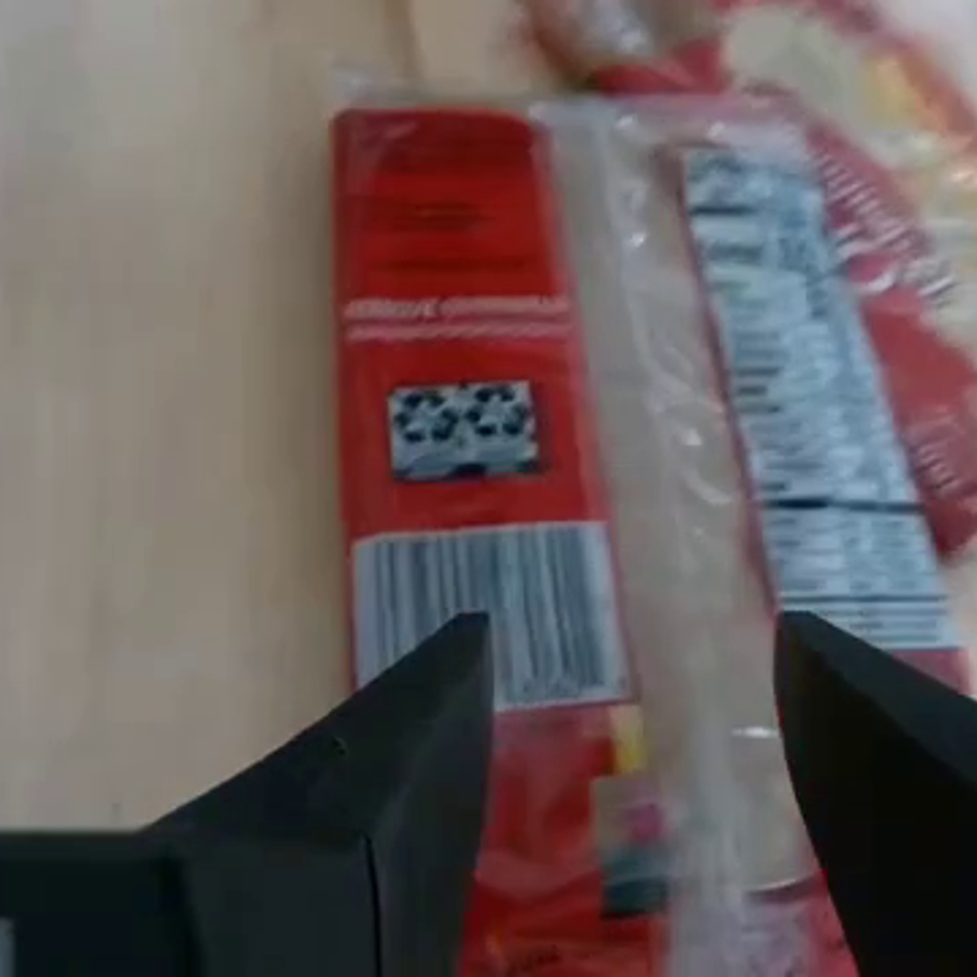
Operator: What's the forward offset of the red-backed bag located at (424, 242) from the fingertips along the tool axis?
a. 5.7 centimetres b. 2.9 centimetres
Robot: a. 5.7 centimetres
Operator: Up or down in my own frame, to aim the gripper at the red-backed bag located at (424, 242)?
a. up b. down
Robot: a. up
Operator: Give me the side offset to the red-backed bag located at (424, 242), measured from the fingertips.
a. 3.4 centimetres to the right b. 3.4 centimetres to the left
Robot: b. 3.4 centimetres to the left
